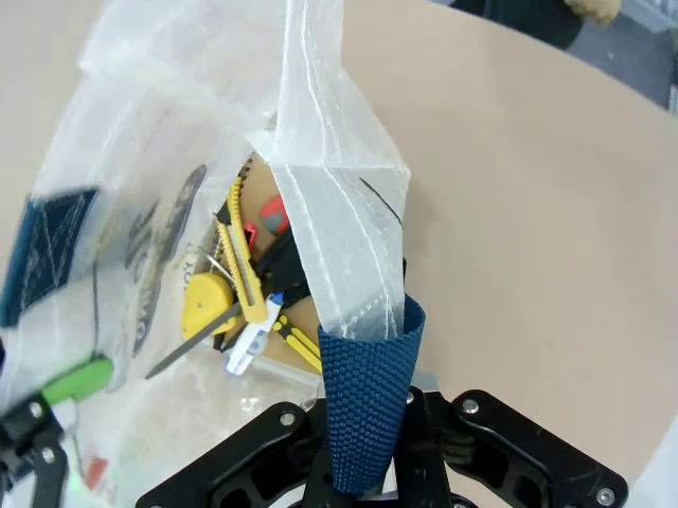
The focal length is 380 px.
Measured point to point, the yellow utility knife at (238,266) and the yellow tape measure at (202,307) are 60 millimeters apart.
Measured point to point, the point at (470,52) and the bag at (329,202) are 333 millimeters apart.
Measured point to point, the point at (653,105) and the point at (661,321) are 275 millimeters apart.
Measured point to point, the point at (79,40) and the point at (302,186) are 453 millimeters apart.
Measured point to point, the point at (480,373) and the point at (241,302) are 260 millimeters apart.
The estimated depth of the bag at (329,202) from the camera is 87 millimeters.
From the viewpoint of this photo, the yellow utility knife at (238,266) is 336 millimeters away.
